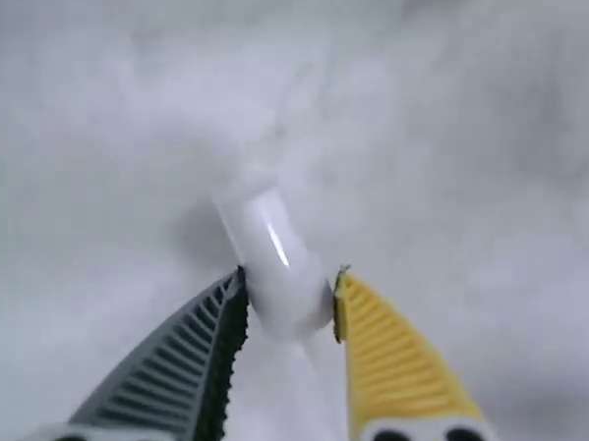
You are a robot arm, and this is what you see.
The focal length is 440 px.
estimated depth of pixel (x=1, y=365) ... 16 cm
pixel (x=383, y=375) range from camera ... 9 cm
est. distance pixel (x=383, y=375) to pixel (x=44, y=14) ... 13 cm
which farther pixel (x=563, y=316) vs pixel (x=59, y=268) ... pixel (x=563, y=316)
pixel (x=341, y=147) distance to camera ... 15 cm
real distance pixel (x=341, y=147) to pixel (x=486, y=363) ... 10 cm
